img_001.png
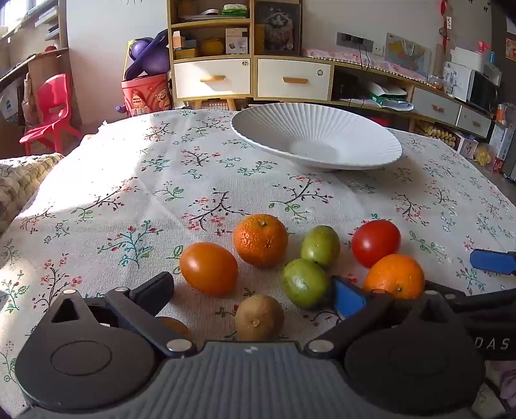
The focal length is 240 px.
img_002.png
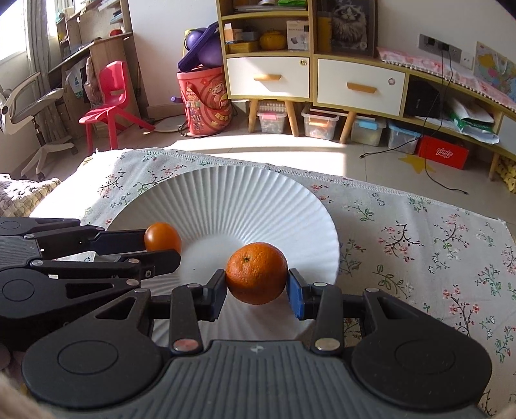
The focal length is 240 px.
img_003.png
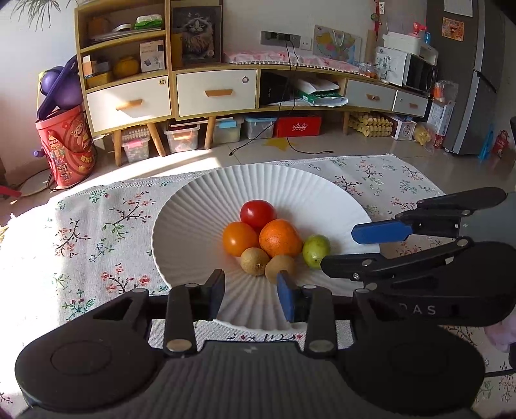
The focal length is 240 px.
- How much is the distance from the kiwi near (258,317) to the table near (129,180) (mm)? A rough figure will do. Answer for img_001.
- 206 millimetres
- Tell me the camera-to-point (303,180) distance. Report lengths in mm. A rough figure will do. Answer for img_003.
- 277 millimetres
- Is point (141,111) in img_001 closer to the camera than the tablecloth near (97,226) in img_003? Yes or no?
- no
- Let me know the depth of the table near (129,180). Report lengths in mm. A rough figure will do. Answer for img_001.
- 236 millimetres
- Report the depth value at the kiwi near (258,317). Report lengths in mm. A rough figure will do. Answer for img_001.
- 110 millimetres
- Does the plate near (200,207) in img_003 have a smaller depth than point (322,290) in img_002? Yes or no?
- no
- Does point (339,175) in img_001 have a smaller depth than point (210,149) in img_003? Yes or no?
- yes
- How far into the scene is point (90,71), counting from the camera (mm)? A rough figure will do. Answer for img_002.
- 987 millimetres
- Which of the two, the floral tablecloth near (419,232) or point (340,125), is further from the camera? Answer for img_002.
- point (340,125)
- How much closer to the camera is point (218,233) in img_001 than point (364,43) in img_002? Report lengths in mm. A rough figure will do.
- 616 millimetres
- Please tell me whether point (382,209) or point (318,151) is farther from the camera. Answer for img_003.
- point (318,151)
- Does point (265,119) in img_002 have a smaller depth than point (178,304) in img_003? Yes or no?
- no
